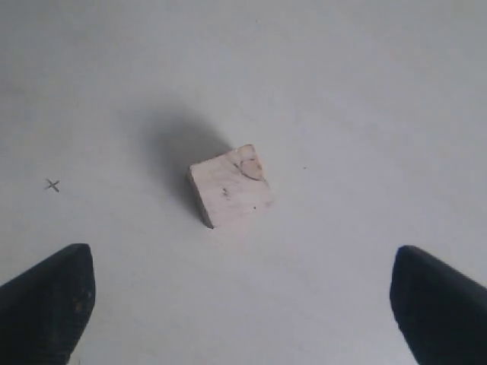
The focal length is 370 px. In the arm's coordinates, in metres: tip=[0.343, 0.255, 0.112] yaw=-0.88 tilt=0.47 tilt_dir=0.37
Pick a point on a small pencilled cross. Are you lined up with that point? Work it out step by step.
Small pencilled cross: at (52, 185)
Where the gripper would land: (206, 232)
Offset right in the image ≈ -0.094 m
Offset up in the image ≈ 0.029 m
Image right, in the arm's axes = (cos(yaw), sin(yaw)) = (cos(-0.88), sin(-0.88)) = (0.637, -0.771)
Image up, in the arm's axes = (-sin(yaw), cos(yaw)) = (0.771, 0.637)
Move = offset right · image right + offset up · image up = -0.094 · (0.637, -0.771) + 0.029 · (0.771, 0.637) = (-0.038, 0.091) m
Target = tip + move = (0.343, 0.255) + (-0.038, 0.091) = (0.305, 0.346) m
Length of the move = √((-0.038)² + 0.091²) = 0.099 m
Lined up (within 0.02 m)? 0.099 ≥ 0.02, so no
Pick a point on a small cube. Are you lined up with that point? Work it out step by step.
Small cube: at (230, 186)
Where the gripper would land: (206, 232)
Offset right in the image ≈ 0.010 m
Offset up in the image ≈ 0.029 m
Image right, in the arm's axes = (cos(yaw), sin(yaw)) = (cos(-0.88), sin(-0.88)) = (0.637, -0.771)
Image up, in the arm's axes = (-sin(yaw), cos(yaw)) = (0.771, 0.637)
Move = offset right · image right + offset up · image up = 0.010 · (0.637, -0.771) + 0.029 · (0.771, 0.637) = (0.029, 0.011) m
Target = tip + move = (0.343, 0.255) + (0.029, 0.011) = (0.372, 0.266) m
Length of the move = √(0.029² + 0.011²) = 0.031 m
Lined up (within 0.02 m)? 0.031 ≥ 0.02, so no
